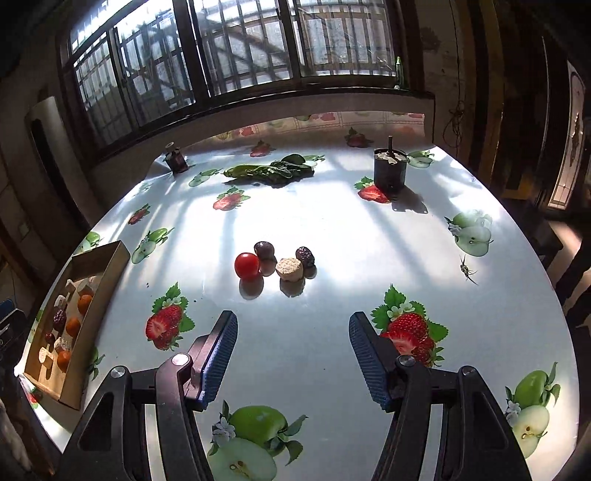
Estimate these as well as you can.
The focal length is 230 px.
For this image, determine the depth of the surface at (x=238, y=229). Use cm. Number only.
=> 33.1
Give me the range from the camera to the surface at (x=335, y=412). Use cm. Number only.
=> 14.5
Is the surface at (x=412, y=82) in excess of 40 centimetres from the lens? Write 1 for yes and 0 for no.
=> 1
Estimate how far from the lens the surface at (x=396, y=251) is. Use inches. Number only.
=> 9.9
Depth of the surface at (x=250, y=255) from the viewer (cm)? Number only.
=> 25.2
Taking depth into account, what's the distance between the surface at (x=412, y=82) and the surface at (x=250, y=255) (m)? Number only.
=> 1.285
